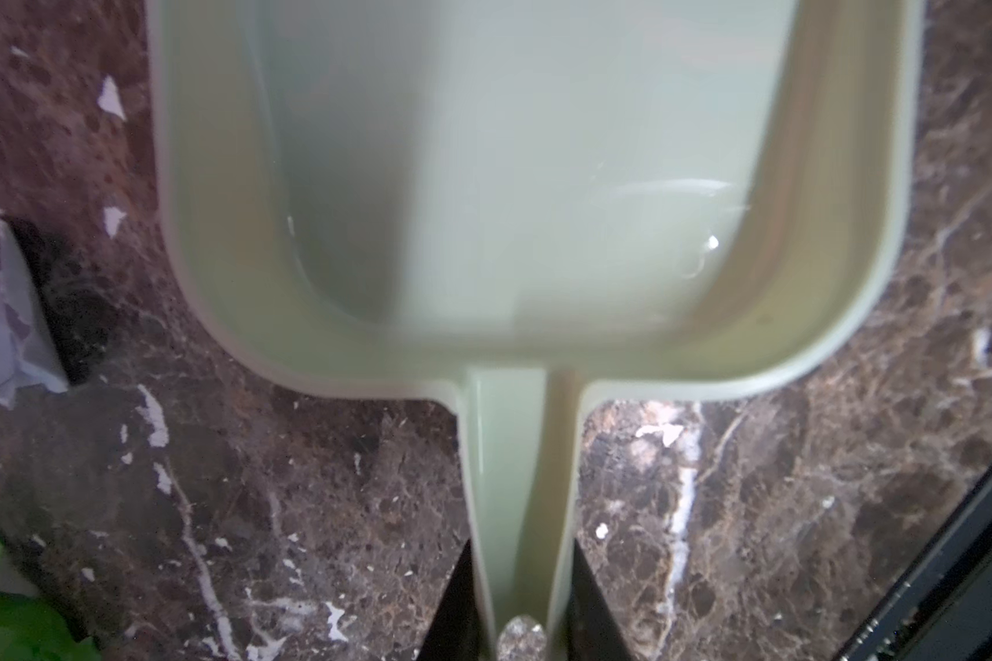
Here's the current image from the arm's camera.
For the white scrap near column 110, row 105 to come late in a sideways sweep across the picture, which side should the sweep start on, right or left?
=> right
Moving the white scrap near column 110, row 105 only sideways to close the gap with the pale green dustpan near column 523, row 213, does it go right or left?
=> right
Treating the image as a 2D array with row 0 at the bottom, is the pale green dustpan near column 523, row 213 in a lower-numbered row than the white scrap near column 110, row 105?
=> yes
